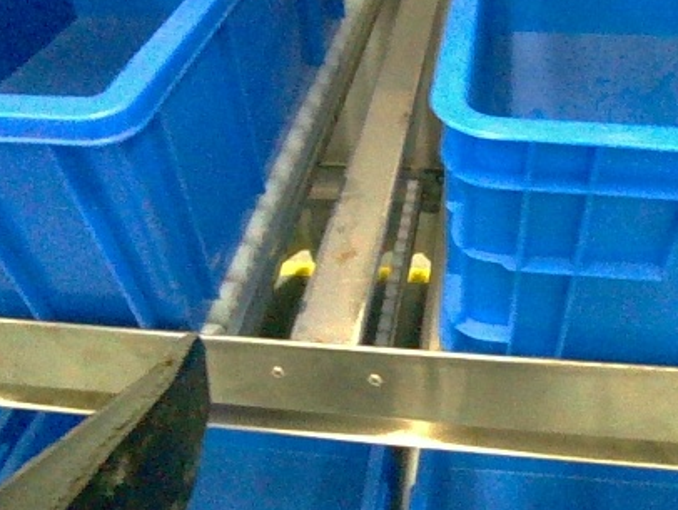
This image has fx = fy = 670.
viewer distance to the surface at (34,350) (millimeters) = 408
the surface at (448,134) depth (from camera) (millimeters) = 272
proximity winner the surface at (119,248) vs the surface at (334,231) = surface at (119,248)
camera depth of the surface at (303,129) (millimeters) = 559
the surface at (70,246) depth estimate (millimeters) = 370
